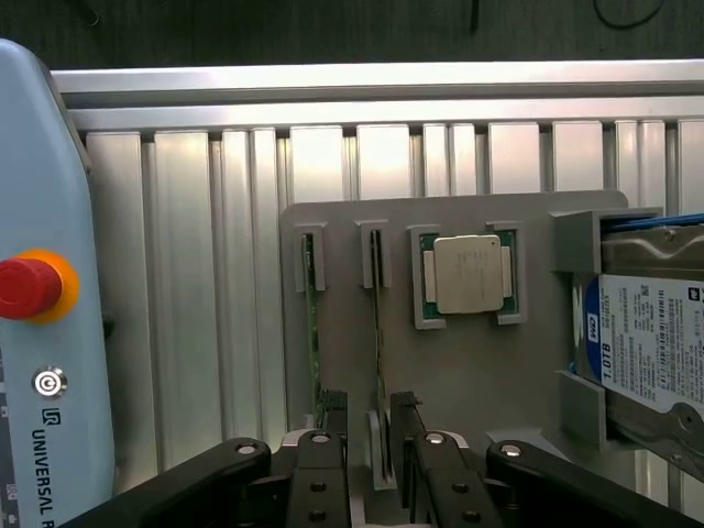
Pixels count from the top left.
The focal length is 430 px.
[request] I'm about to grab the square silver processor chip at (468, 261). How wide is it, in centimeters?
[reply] I'd estimate 3.7 centimeters.
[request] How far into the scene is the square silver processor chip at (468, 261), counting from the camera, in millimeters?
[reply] I'd estimate 241 millimeters.
